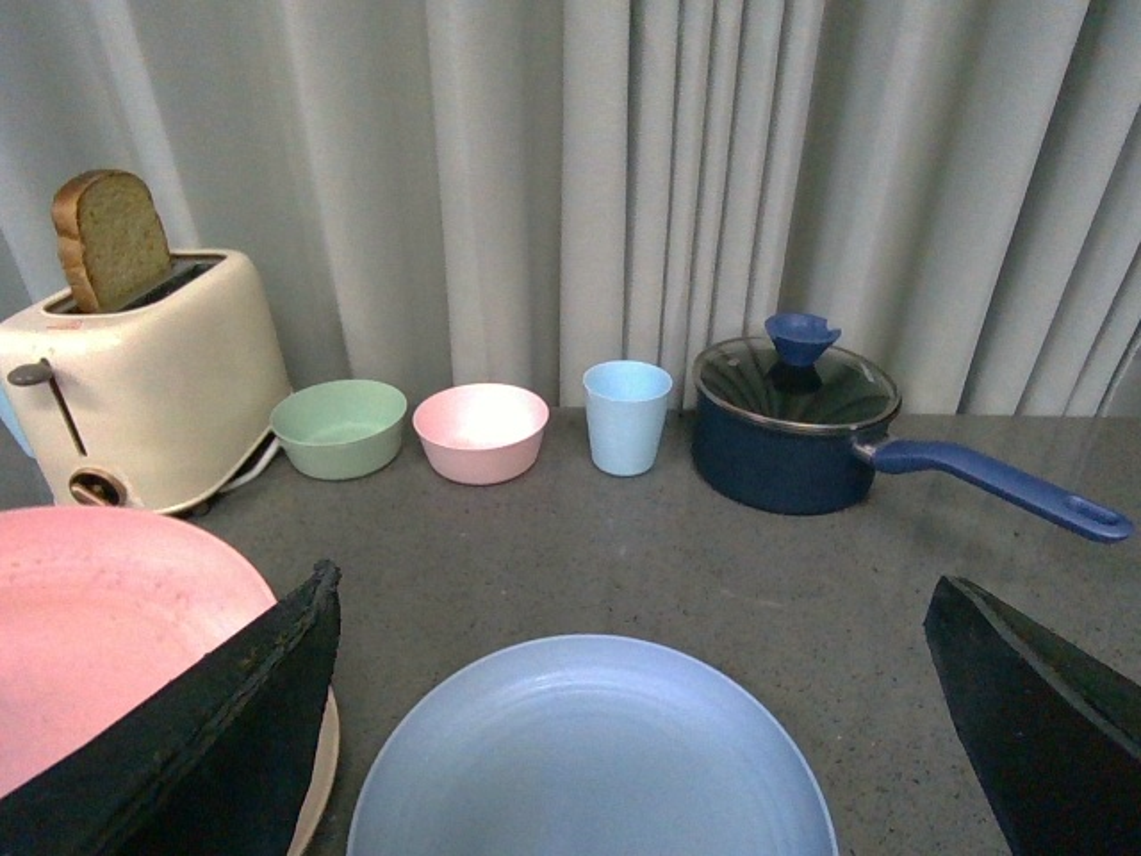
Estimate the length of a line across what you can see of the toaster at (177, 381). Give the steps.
Actual size ≈ 21.2 cm
Endpoints: (25, 433), (279, 348)
Size in the image = √((279 - 25)² + (433 - 348)²) = 268 px
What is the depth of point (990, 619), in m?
0.087
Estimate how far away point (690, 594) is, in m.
0.495
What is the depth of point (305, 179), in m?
0.618
